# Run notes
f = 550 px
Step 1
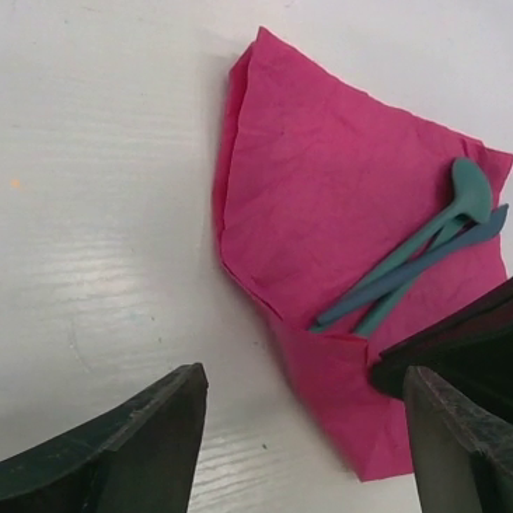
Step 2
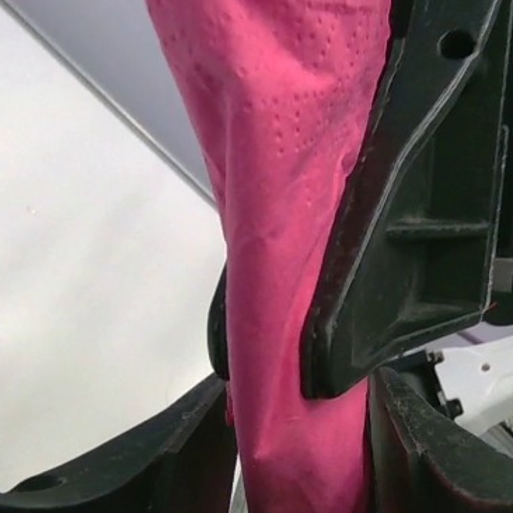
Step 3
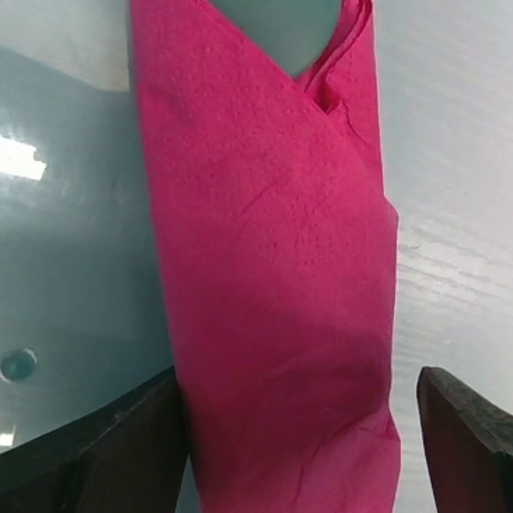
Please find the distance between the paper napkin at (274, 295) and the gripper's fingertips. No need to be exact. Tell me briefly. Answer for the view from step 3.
approx 4 cm
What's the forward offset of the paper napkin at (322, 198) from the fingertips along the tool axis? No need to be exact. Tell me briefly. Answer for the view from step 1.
13 cm or so.
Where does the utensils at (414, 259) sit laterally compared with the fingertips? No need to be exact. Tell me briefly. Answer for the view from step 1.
For the utensils at (414, 259): 5 cm to the right.
